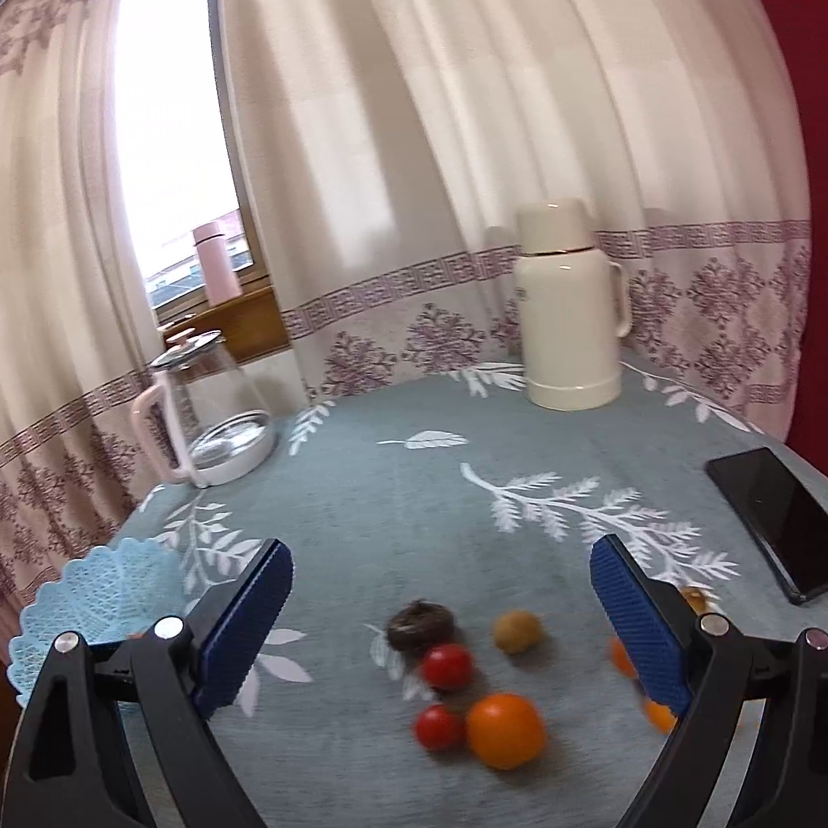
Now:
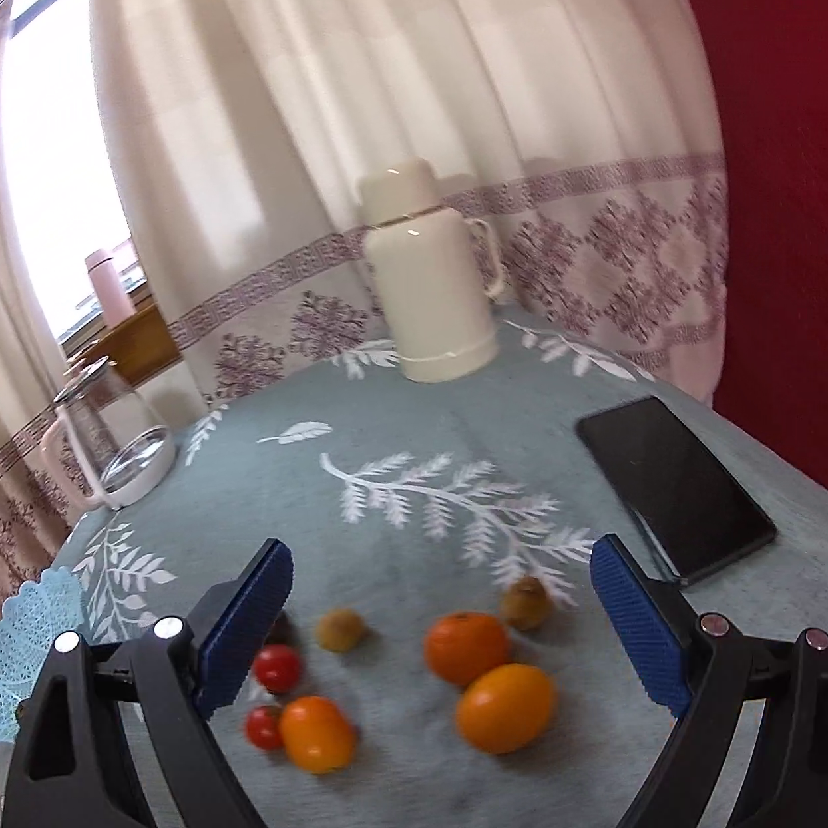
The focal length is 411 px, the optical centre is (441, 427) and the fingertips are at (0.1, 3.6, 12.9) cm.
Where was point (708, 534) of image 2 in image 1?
[816, 563]
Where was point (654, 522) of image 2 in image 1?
[777, 552]
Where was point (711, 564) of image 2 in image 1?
[817, 586]
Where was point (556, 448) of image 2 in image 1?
[690, 483]
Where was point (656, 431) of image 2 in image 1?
[770, 477]
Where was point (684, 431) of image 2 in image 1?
[792, 479]
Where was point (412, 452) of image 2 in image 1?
[559, 473]
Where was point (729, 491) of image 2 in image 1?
out of view
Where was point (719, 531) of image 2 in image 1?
[824, 561]
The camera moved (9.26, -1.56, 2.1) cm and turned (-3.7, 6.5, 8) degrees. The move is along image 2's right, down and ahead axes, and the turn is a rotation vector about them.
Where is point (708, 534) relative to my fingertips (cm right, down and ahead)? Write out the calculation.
Same point in image 1: (816, 563)
Lens distortion: too large to triangulate
Depth: about 18.9 cm
Right of the camera: about 14.9 cm
Down from the camera: about 6.0 cm
From the fingertips = (right, down, depth) - fingertips = (14.9, 6.0, 18.9) - (0.1, 3.6, 12.9) = (14.8, 2.4, 6.0) cm
Between the fingers? no
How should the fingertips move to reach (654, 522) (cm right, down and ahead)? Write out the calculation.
Same point in image 1: (777, 552)
Lens distortion: too large to triangulate
Depth: about 21.1 cm
Right of the camera: about 12.3 cm
Down from the camera: about 5.5 cm
From the fingertips = (right, down, depth) - fingertips = (12.3, 5.5, 21.1) - (0.1, 3.6, 12.9) = (12.2, 1.9, 8.2) cm
Between the fingers? no
